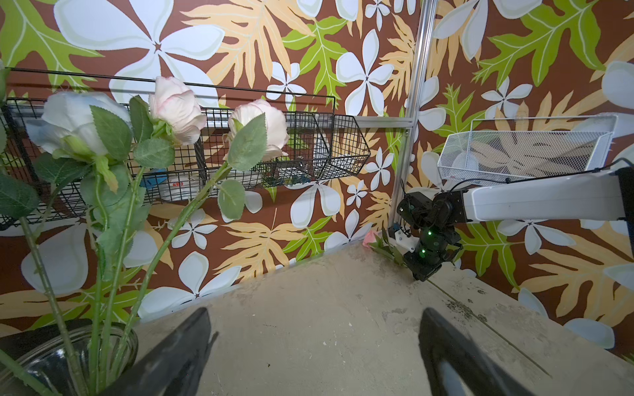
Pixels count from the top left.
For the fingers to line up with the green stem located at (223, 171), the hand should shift 96mm left.
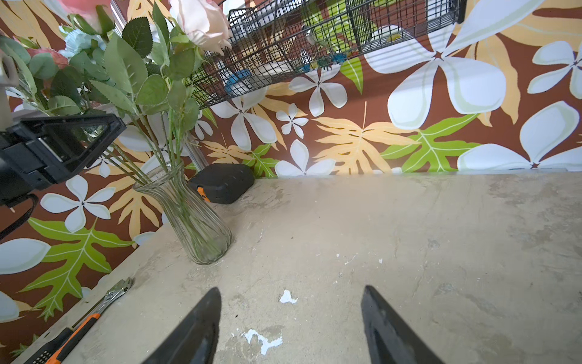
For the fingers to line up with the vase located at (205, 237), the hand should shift 183mm left.
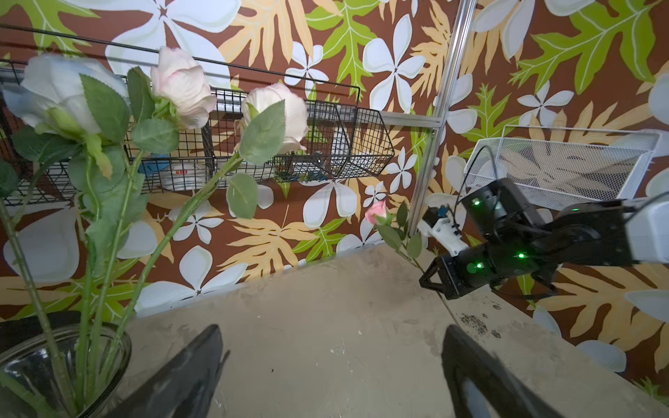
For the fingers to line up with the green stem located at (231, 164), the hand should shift 95mm left.
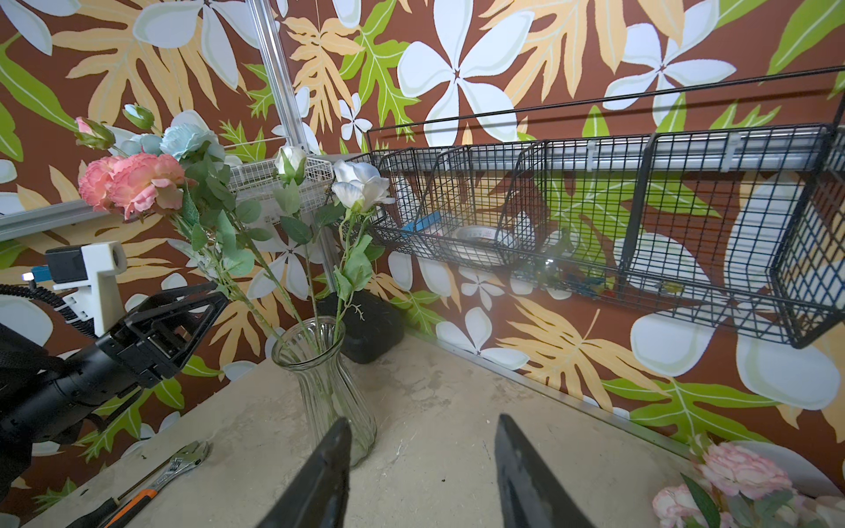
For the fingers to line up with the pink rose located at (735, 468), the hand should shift 327mm right.
